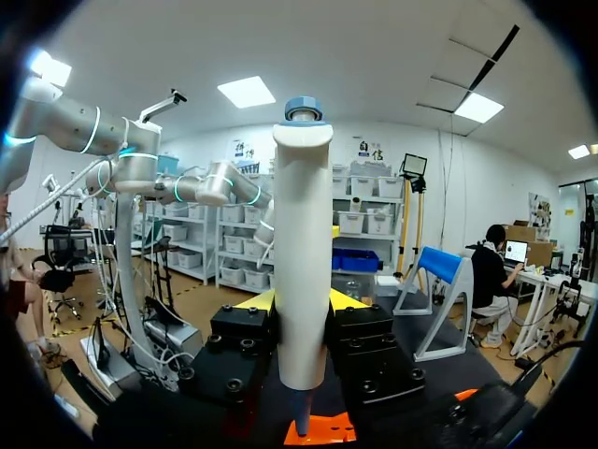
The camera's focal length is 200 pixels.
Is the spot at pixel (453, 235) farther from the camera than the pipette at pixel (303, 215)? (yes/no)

yes

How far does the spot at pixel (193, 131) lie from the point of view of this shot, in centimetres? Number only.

321.2

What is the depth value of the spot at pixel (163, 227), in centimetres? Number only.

283.7

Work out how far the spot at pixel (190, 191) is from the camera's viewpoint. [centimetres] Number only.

75.3

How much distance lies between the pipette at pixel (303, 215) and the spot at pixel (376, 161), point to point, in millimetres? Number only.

2849

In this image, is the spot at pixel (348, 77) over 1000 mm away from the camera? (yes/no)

yes

